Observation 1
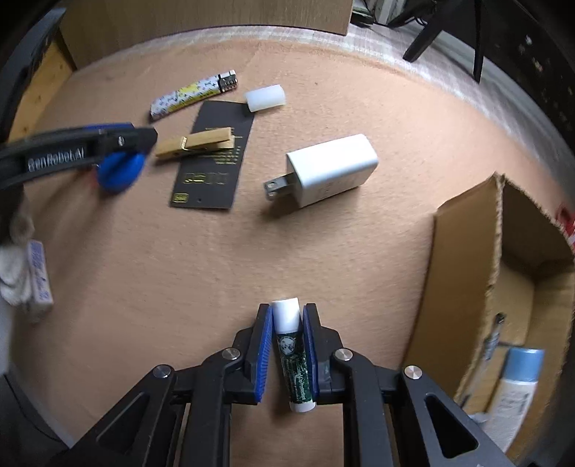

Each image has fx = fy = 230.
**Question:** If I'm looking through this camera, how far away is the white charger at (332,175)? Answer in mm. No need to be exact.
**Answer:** about 113 mm

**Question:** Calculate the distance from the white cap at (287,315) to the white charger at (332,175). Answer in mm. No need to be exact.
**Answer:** about 77 mm

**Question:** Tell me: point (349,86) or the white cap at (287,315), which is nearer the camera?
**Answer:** the white cap at (287,315)

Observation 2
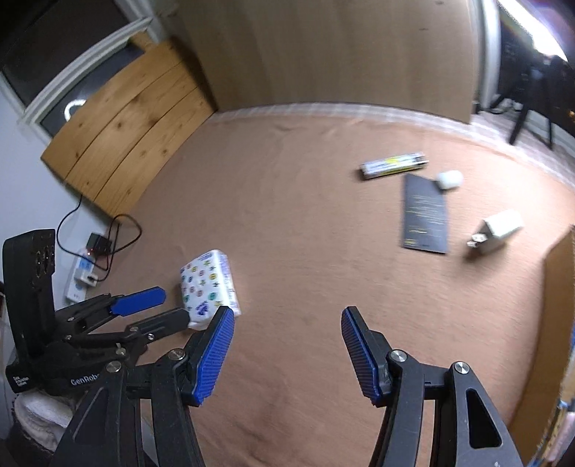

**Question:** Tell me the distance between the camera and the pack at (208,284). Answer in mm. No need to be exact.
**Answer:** about 214 mm

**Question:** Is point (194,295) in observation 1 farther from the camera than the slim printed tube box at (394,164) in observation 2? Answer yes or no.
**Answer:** no

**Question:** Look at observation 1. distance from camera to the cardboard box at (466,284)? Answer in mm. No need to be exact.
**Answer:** about 85 mm

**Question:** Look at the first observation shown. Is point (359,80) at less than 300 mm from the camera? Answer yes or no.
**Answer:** yes

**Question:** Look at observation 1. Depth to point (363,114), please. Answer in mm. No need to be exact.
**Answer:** about 161 mm

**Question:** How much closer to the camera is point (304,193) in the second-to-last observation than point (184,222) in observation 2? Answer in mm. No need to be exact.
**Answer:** 203 mm

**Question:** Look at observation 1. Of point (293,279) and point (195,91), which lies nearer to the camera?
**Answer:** point (293,279)

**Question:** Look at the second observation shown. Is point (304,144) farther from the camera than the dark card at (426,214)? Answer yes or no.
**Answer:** yes

